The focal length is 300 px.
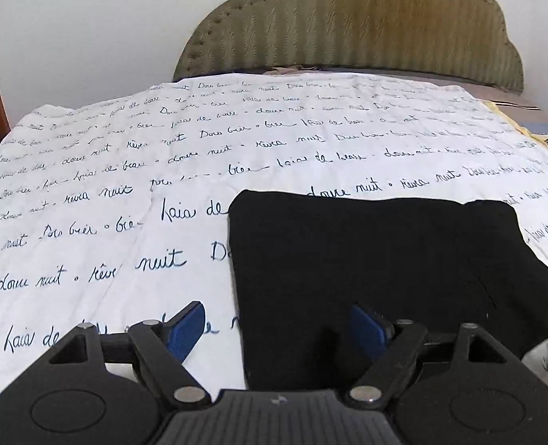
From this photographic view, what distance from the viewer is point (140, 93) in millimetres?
613

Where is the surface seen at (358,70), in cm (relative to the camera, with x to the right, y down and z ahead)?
(34.7, -63.9, 110.2)

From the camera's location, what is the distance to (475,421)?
0.041 meters

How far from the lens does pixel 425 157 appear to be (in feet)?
1.286

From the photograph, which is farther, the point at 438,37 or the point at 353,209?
the point at 438,37

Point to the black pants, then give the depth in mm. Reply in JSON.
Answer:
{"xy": [381, 264], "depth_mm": 226}

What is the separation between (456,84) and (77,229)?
1520mm

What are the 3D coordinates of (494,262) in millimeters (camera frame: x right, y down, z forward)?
(208, 36, 225)

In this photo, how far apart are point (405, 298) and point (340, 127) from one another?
330 millimetres

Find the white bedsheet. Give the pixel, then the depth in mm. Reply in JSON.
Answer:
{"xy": [121, 192], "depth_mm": 327}

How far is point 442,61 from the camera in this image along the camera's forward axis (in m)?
1.151

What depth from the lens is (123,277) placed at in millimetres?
229

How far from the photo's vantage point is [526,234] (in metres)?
0.264

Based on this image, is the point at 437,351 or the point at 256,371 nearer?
the point at 437,351

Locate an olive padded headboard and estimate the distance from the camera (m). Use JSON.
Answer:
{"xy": [353, 32], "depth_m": 1.001}

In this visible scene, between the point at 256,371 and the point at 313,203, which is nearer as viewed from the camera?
the point at 256,371

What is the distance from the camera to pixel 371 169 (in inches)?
14.11

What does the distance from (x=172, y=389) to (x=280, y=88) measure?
64.9cm

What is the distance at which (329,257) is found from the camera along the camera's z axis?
0.761 ft

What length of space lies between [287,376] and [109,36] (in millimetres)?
1188
